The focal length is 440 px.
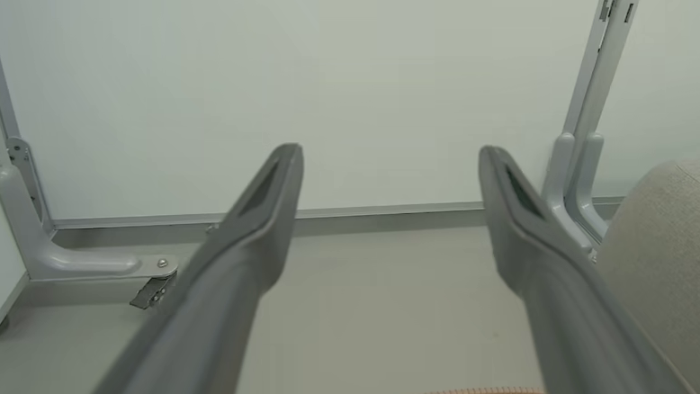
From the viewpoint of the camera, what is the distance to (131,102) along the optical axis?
0.662 metres

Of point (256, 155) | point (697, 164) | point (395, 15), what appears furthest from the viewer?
point (256, 155)

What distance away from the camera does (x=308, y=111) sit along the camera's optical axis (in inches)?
28.04

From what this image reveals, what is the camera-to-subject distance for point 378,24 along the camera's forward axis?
0.647 metres

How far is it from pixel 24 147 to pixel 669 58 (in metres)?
1.090

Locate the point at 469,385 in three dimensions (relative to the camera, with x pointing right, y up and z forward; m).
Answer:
(0.165, -0.256, 0.629)

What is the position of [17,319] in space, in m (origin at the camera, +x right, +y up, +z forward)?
(-0.485, -0.179, 0.685)

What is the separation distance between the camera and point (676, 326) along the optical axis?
516 millimetres

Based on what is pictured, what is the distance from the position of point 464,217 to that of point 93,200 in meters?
0.694

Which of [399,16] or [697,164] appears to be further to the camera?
[399,16]

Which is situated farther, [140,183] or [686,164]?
[140,183]

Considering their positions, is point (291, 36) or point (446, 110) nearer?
point (291, 36)

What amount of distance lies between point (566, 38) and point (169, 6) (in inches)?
24.76

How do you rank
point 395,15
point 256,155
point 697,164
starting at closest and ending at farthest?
point 697,164, point 395,15, point 256,155

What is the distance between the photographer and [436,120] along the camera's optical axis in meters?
0.754

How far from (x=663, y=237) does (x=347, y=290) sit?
469 mm

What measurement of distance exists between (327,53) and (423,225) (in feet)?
1.383

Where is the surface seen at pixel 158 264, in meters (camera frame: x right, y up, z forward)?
(-0.284, -0.099, 0.695)

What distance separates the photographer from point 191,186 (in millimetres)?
758

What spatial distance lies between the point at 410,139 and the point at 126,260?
0.486 metres

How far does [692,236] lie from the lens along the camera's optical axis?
494 millimetres

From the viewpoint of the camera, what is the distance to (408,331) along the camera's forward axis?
70.2 cm

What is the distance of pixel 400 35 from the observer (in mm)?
661
